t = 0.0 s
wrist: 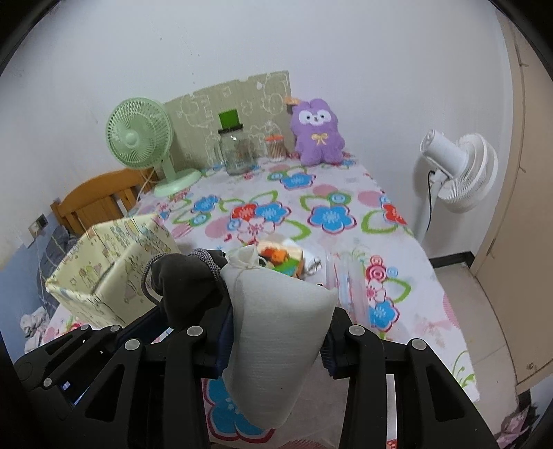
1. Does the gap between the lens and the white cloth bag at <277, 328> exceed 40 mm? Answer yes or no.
Yes.
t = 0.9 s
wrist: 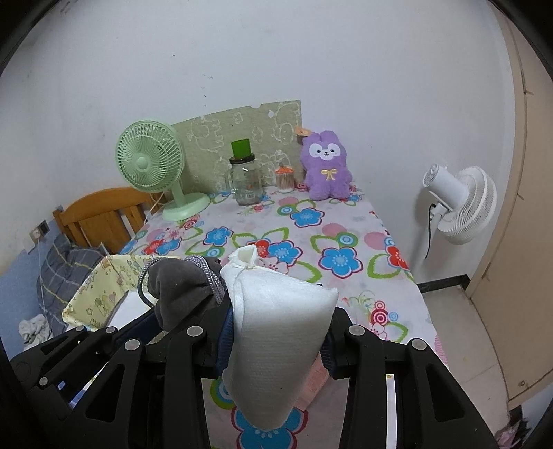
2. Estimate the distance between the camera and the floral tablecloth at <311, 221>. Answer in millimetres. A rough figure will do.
499 mm.
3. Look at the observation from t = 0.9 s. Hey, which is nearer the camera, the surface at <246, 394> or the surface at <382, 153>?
The surface at <246, 394>.
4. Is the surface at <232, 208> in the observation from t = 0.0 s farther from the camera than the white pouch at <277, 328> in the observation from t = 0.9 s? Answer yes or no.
Yes.
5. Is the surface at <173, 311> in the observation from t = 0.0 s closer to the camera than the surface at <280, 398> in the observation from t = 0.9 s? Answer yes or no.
No.
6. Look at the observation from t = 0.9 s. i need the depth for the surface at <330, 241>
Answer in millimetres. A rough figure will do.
428 mm.
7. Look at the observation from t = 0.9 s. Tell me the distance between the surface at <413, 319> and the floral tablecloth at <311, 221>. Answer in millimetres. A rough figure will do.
319 mm.
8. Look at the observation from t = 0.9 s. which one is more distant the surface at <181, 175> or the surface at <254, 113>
The surface at <181, 175>.
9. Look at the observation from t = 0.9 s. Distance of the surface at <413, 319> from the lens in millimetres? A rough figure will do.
248 mm.
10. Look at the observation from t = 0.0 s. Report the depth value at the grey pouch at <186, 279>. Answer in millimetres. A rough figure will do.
115 mm.
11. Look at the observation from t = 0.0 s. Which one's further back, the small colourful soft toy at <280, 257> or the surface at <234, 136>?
The surface at <234, 136>.
